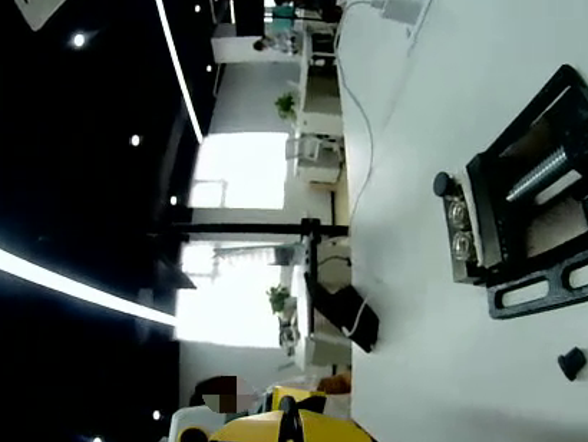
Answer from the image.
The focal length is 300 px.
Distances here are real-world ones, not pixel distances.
distance from pixel (x=512, y=323) to pixel (x=237, y=190) is roughly 15 feet
distance from pixel (x=334, y=339) to pixel (x=300, y=32) is roughly 12 feet
distance from pixel (x=317, y=131) to pixel (x=475, y=416) is roughly 13 feet
The estimated depth of pixel (x=334, y=339) from the camera is 7 feet.
From the lens, pixel (x=237, y=190) is about 15 feet away.
In terms of distance to the camera, between pixel (x=273, y=428) and pixel (x=300, y=32) the larger belongs to pixel (x=300, y=32).
The image puts pixel (x=317, y=131) at a depth of 13 feet.
